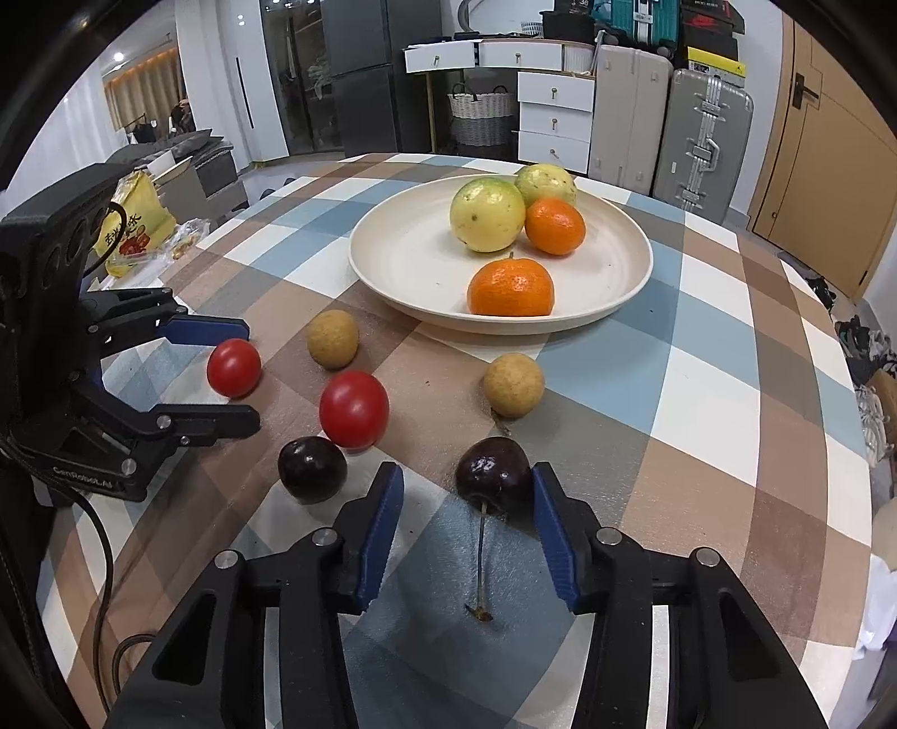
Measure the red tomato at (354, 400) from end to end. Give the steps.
Actual span ≈ 3.3 cm
Edges: (354, 370), (354, 448)
Apparent span = 448 - 370 = 78 px
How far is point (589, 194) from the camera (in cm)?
24.7
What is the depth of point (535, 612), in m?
0.11
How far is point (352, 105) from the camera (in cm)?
153.2
